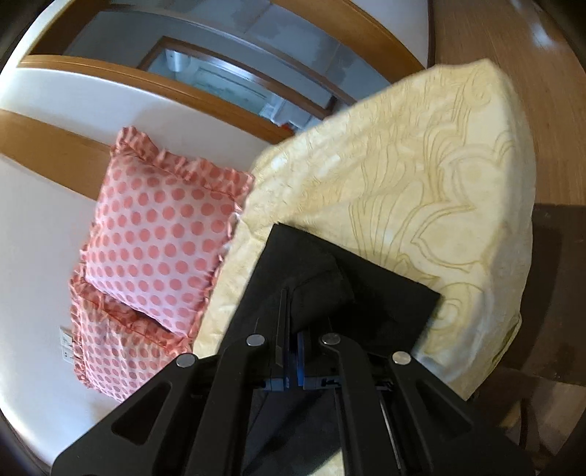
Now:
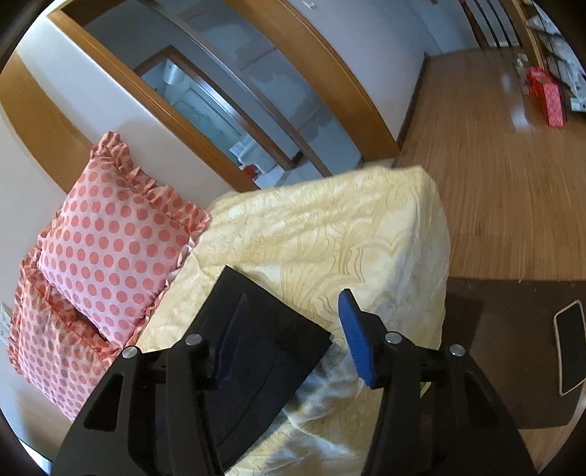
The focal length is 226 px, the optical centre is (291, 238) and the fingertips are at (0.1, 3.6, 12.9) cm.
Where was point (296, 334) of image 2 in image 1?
[388, 301]
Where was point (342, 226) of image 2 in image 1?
[418, 140]
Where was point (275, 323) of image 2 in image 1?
[356, 290]
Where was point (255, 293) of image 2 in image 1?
[319, 251]
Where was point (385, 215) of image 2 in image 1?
[470, 116]
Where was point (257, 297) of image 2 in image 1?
[324, 256]
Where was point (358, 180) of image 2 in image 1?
[417, 85]
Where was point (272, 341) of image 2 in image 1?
[355, 316]
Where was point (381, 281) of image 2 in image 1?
[495, 205]
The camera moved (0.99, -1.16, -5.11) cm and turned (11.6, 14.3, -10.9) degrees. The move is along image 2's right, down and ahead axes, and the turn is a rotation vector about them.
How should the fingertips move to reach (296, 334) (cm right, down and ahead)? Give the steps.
Match in image 1: (388, 301)
Lens distortion: small
Without the rotation = (388, 301) rotated by (-11.6, -14.3, 10.9) degrees = (314, 360)
Disparity in y = 360 - 334 = 26 px
Pixels from centre = 360 - 238 = 122 px
Depth = (focal length * move down - pixels from centre * move ahead) / disparity = (226 * (-1.16) - 122 * (-5.11)) / 26 = (-262.16 - (-623.42)) / 26 = 361.26 / 26 = 13.9 cm
Right of the camera ~ 0.3 cm
Down from the camera ~ 6.3 cm
Offset = (right, down, depth) - fingertips = (0.3, 6.3, 13.9) - (0.1, 3.6, 12.9) = (0.2, 2.7, 1.0) cm
Between the fingers? no
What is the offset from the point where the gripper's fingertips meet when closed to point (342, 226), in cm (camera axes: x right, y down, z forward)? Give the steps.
Match in image 1: (418, 140)
Lens distortion: too large to triangulate
Depth by eye ~ 18.7 cm
Right of the camera ~ 4.4 cm
Down from the camera ~ -1.0 cm
Offset = (right, down, depth) - fingertips = (4.4, -1.0, 18.7) - (0.1, 3.6, 12.9) = (4.3, -4.6, 5.8) cm
Between the fingers? no
